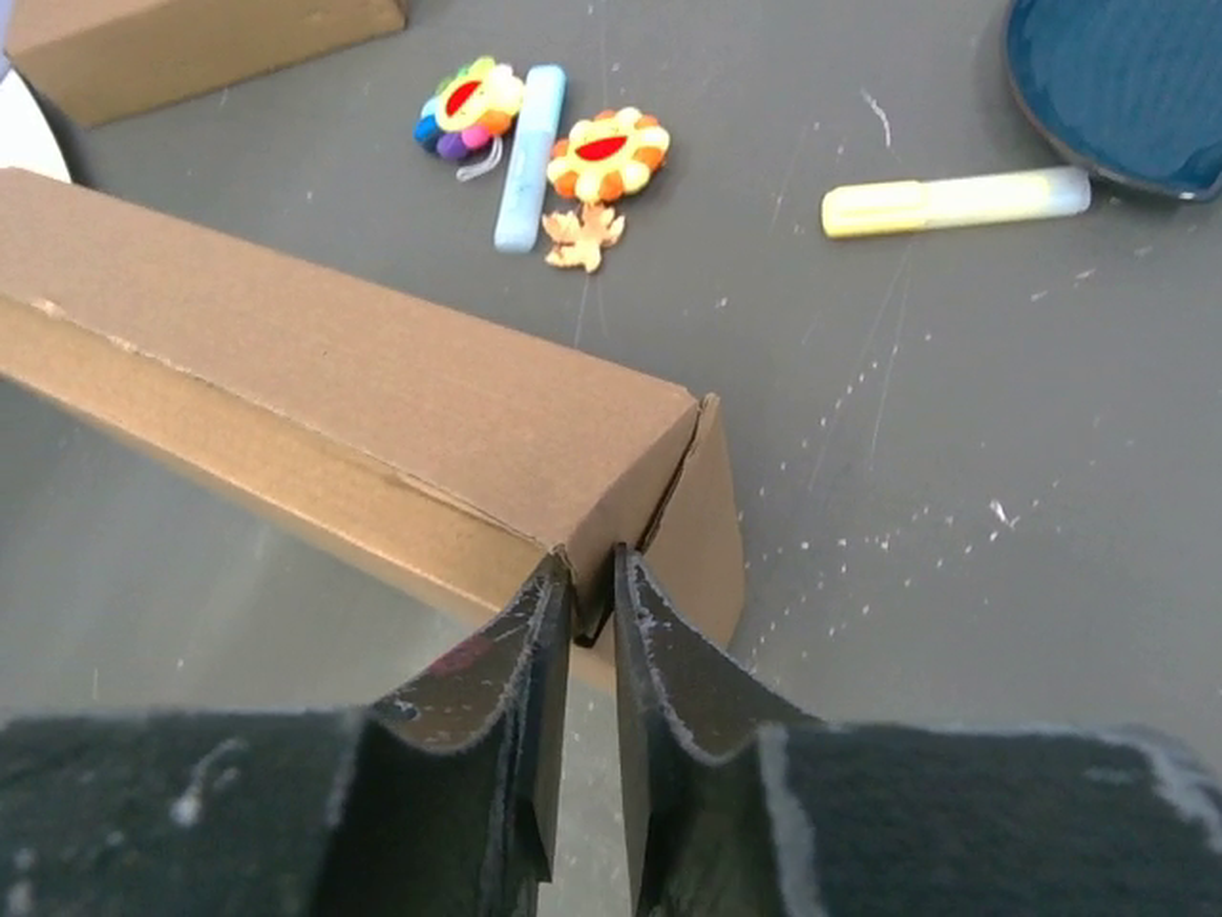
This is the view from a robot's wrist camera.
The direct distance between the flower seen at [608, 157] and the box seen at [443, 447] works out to twenty-eight centimetres.
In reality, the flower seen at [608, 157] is six centimetres wide.
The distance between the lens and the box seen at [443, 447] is sixteen centimetres.
